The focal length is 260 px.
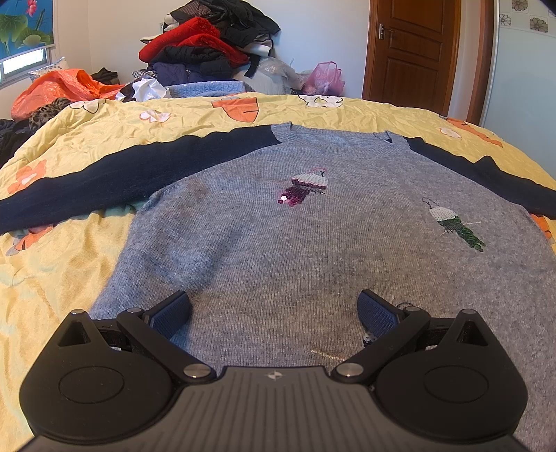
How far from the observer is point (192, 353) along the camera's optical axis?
0.380 feet

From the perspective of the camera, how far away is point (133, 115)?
42.0 cm

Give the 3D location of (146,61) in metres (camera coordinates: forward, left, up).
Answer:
(1.331, 0.862, 1.152)

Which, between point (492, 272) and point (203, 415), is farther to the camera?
point (492, 272)

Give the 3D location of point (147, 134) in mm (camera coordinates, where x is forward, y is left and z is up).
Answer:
(345, 193, 149)

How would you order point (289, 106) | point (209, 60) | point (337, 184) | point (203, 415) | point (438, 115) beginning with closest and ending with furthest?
point (203, 415), point (337, 184), point (289, 106), point (438, 115), point (209, 60)

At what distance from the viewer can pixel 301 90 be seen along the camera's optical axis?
1.734 m

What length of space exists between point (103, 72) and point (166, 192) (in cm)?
262.6

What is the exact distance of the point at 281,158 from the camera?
0.929 feet

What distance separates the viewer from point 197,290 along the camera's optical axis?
0.146 meters

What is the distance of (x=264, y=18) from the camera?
1.553 meters

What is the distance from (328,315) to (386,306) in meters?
0.038

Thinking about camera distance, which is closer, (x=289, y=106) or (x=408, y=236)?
(x=408, y=236)

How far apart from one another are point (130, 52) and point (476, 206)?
2727 mm

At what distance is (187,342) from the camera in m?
0.120

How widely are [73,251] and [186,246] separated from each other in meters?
0.103

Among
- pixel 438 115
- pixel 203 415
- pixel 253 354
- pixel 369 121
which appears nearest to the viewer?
pixel 203 415

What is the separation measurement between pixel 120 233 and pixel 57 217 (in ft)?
0.306

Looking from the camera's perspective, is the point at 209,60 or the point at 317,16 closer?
the point at 209,60

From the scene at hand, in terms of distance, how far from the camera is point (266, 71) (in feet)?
4.806

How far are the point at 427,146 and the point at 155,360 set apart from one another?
1.401ft

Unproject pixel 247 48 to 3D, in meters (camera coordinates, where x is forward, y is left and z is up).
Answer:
(1.410, 0.171, 1.210)

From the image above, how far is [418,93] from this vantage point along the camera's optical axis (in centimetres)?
184.6
